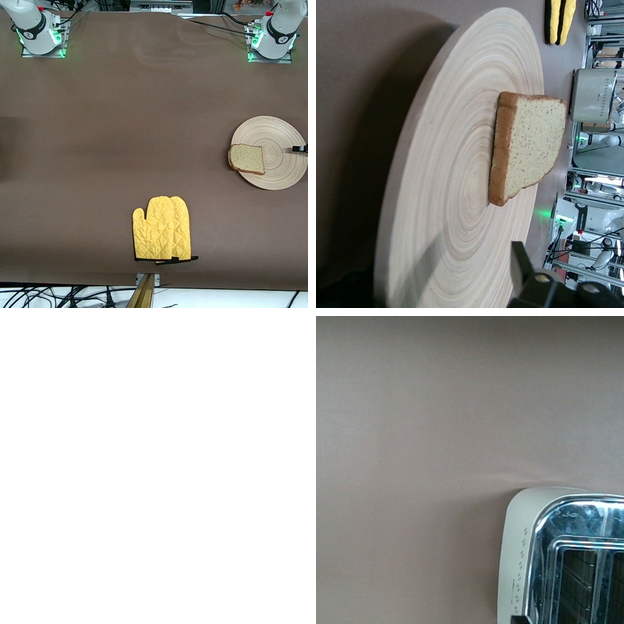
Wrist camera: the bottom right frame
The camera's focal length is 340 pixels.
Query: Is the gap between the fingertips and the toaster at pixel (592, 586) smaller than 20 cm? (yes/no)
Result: No
